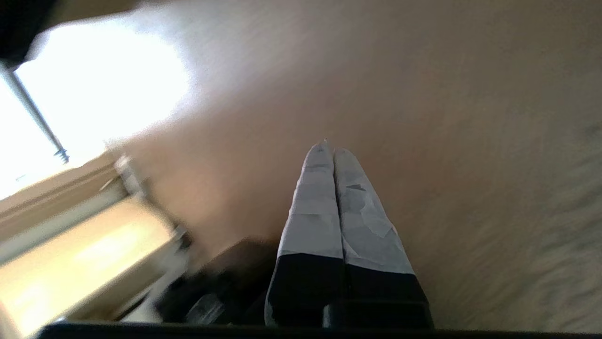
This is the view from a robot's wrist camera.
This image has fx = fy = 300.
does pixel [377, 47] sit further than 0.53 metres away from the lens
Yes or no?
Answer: No
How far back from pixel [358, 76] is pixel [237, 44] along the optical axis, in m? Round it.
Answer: 0.09 metres
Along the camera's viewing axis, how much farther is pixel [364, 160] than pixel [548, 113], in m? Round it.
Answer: 0.13 metres
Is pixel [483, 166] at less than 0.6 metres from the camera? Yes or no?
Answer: Yes
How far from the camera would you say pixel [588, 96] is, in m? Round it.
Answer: 0.18 metres
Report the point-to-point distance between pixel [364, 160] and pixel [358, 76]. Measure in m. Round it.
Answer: 0.09 metres
